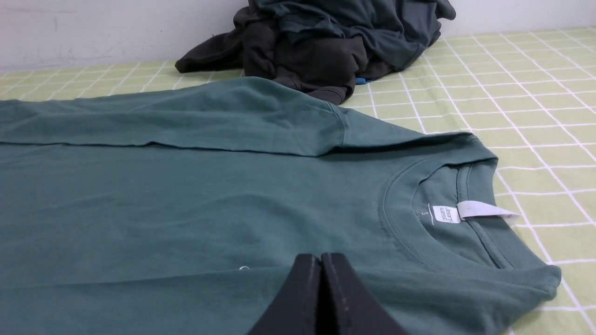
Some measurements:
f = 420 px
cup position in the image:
No cup in this image
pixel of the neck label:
(465, 211)
